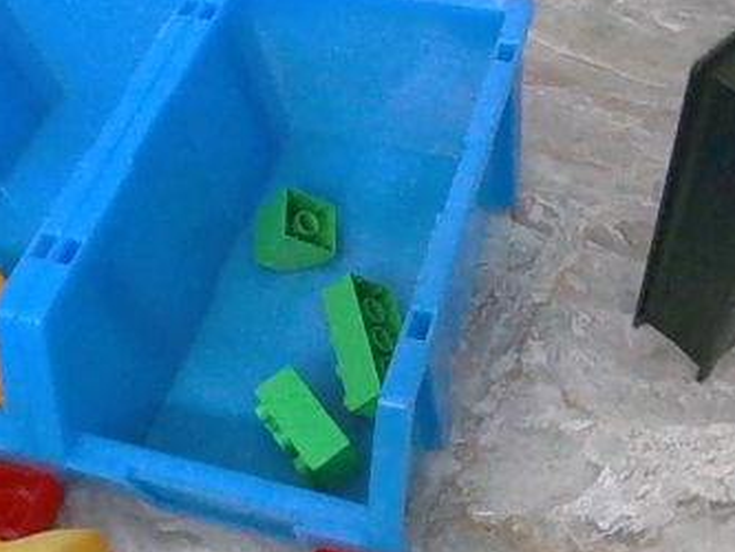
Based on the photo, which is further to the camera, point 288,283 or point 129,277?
point 288,283

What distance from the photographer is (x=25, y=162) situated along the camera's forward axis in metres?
0.52

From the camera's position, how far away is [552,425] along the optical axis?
15.44 inches

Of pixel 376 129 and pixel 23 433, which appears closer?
pixel 23 433

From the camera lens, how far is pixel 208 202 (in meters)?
0.43

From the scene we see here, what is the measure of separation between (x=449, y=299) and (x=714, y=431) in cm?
14.5

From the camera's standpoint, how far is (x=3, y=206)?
503mm

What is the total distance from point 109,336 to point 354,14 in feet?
0.60

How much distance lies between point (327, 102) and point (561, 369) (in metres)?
0.19

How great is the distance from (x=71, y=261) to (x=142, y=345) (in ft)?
0.23

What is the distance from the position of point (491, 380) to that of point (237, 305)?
135 millimetres

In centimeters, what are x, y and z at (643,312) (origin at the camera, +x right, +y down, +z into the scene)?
(13.1, 1.7, 39.9)

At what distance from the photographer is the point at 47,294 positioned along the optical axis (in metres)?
0.33

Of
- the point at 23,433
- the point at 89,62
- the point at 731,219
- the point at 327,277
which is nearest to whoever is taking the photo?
the point at 731,219

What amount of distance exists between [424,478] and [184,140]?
18.7cm

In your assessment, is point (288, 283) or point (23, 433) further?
point (288, 283)

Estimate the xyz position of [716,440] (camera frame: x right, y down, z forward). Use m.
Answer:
(0.157, 0.074, 0.376)

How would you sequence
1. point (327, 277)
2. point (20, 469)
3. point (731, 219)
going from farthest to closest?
point (327, 277), point (20, 469), point (731, 219)

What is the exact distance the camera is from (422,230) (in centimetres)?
45.3

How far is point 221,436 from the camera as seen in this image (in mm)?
413

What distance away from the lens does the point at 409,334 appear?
305mm

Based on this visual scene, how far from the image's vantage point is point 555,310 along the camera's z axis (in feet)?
1.38

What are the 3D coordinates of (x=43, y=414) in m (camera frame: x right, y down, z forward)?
(-0.125, 0.053, 0.351)
